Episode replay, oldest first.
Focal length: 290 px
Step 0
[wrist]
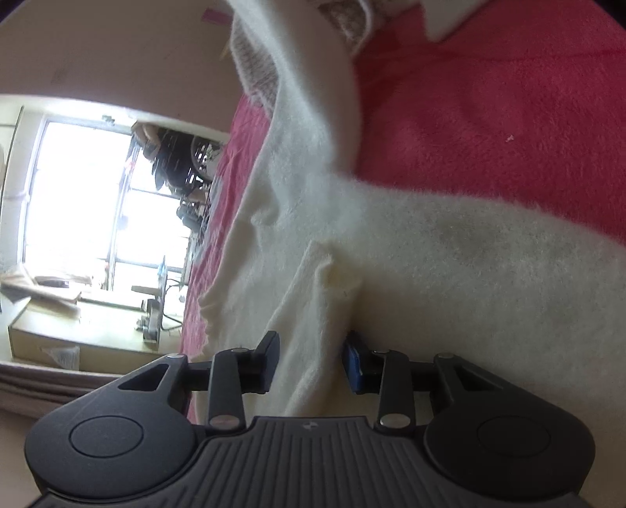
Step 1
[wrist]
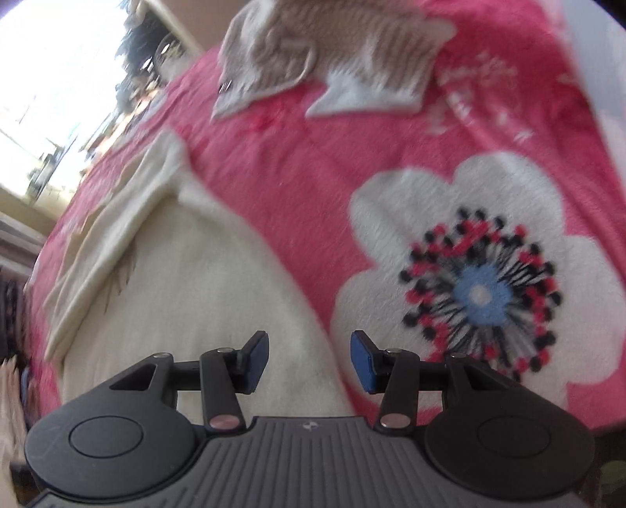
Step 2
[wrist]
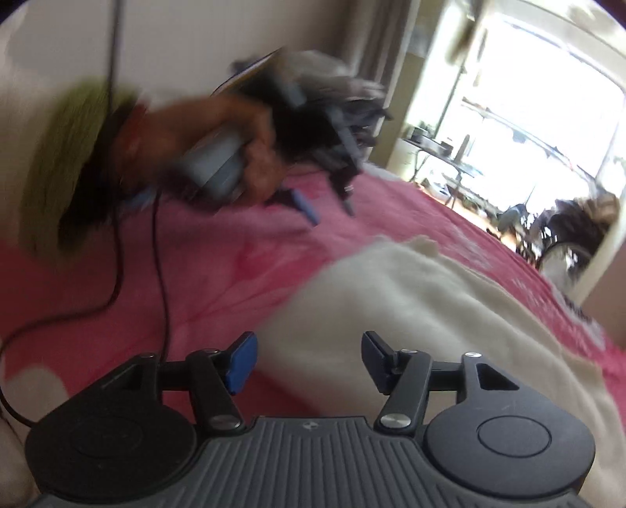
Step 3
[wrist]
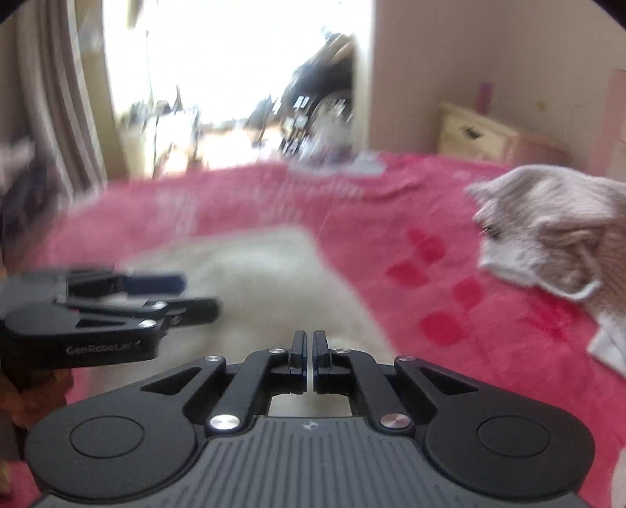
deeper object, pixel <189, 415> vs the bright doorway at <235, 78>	the bright doorway at <235, 78>
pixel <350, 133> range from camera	1.66 m
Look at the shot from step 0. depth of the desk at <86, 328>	1.71 m
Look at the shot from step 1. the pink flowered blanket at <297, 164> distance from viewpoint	0.29 m
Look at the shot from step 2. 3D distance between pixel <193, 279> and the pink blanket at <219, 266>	0.03 m
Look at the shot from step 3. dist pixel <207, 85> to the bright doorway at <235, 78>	0.30 m
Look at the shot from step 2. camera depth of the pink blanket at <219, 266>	0.24 m
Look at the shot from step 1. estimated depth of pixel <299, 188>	0.28 m
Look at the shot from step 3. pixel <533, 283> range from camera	0.30 m
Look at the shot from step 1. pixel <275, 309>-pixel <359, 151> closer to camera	pixel <275, 309>
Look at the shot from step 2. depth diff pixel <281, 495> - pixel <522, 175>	-2.28 m
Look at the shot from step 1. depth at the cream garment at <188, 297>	0.27 m
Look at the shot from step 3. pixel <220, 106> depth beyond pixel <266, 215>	2.23 m
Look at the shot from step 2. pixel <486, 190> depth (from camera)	2.62 m
